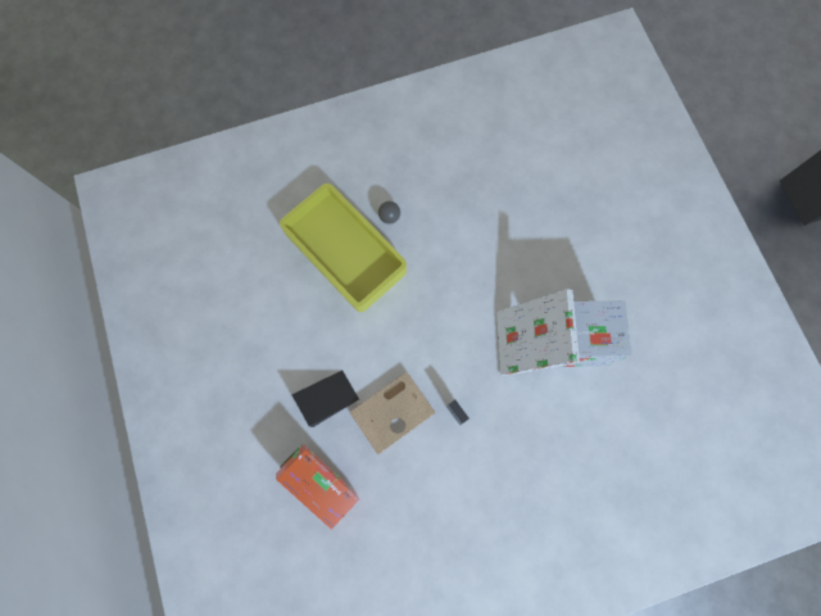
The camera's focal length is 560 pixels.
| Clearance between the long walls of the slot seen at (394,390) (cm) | 1.8 |
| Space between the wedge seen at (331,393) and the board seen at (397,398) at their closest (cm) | 1.0 |
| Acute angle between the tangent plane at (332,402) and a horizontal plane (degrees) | 25 |
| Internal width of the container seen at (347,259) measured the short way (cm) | 10.6 |
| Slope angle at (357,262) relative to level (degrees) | 0 |
